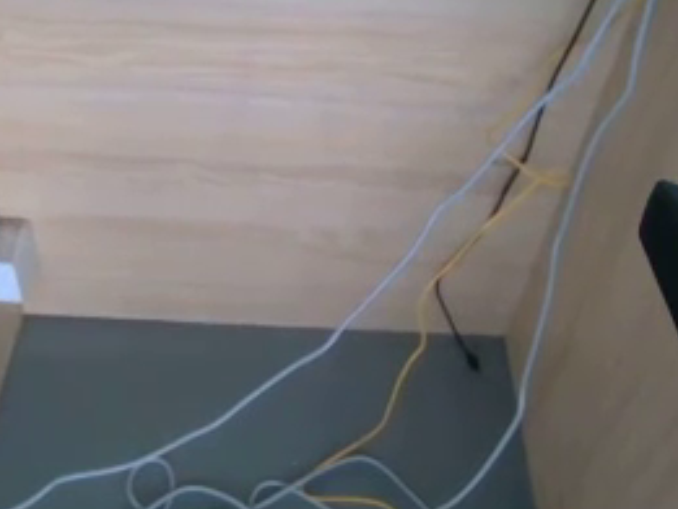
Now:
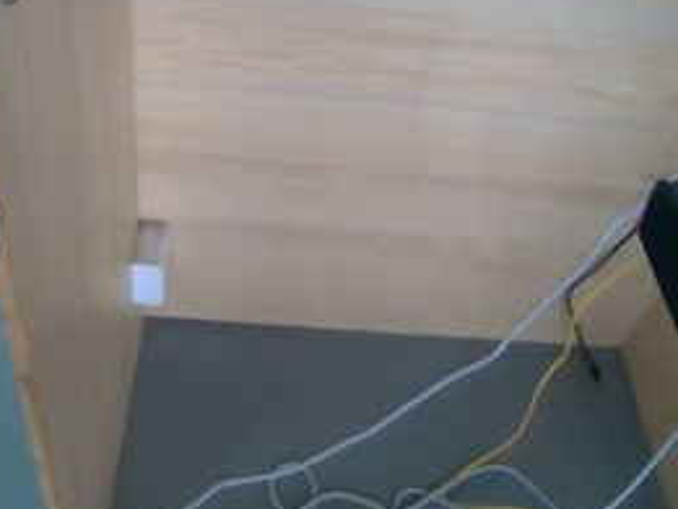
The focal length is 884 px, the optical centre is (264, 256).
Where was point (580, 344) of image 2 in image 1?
[453, 332]
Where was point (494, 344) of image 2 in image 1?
[373, 336]
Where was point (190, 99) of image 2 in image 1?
[21, 96]
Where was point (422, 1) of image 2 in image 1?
out of view
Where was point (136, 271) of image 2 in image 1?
out of view
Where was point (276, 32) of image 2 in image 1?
[89, 26]
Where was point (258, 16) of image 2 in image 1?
[68, 11]
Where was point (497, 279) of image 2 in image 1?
[364, 270]
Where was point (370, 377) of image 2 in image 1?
[242, 371]
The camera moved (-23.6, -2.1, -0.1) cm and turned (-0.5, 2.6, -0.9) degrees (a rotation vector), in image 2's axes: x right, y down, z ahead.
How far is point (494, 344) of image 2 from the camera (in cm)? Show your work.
Match in image 1: (373, 336)
Lens distortion: small
Corrected for the turn = (373, 336) rotated by (0.5, -2.6, 0.9) degrees = (331, 329)
Parallax in x = 331 - 494 = -163 px
Pixels from centre = 331 - 264 = 67 px
Depth = (focal length · move right - pixels from centre · move ahead) / parallax = (884 · (-23.6) - 67 · (-0.1)) / (-163) = (-20862.4 - (-6.7)) / (-163) = -20855.7 / (-163) = 127.9 cm
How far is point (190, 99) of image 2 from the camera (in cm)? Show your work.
Match in image 1: (21, 96)
Lens distortion: small
Corrected for the turn = (21, 96) rotated by (0.5, -2.6, 0.9) degrees = (-21, 82)
Parallax in x = -21 - 190 = -211 px
Pixels from centre = -21 - 264 = -285 px
Depth = (focal length · move right - pixels from centre · move ahead) / parallax = (884 · (-23.6) - (-285) · (-0.1)) / (-211) = (-20862.4 - 28.5) / (-211) = -20890.9 / (-211) = 99.0 cm
